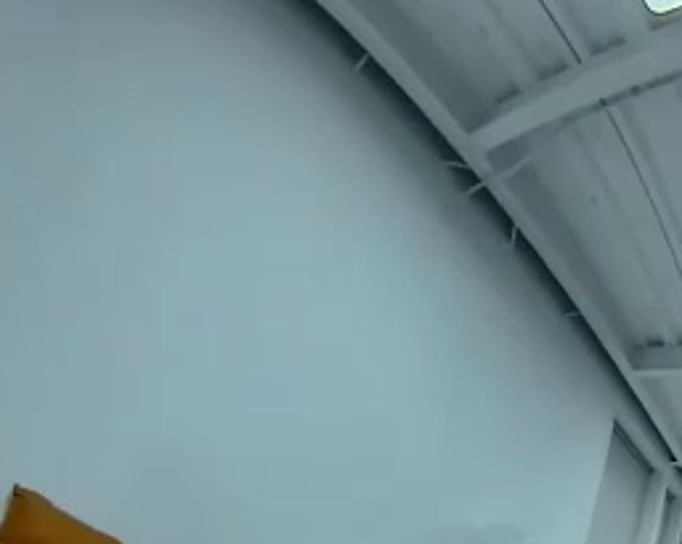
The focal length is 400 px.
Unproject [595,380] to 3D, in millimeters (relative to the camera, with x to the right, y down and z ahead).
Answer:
(1513, 585, 2026)

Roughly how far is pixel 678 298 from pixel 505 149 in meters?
1.241

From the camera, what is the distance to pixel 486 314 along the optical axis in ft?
5.487

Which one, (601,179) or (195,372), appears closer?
(195,372)

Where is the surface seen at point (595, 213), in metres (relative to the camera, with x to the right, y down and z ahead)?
(1.154, -0.349, 1.704)

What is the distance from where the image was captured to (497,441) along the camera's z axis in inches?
59.50

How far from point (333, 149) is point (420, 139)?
43.4 centimetres

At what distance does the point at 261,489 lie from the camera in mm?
1040

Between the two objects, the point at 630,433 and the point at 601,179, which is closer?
the point at 601,179

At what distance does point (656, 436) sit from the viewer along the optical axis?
2295 mm

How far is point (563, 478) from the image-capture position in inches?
65.46

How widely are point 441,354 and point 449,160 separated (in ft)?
2.797

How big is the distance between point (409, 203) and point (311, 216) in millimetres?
426

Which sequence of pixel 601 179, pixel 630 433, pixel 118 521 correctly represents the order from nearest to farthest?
1. pixel 118 521
2. pixel 601 179
3. pixel 630 433

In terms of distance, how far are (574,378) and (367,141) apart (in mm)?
1601

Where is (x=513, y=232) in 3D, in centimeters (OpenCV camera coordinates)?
(81.5, -23.0, 189.9)

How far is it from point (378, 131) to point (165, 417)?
4.004 ft

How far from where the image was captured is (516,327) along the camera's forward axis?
1754mm

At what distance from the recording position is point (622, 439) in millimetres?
2233

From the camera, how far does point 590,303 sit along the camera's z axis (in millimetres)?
1818

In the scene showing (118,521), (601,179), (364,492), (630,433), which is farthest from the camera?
(630,433)

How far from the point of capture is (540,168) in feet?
5.683

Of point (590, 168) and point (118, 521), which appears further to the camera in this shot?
point (590, 168)
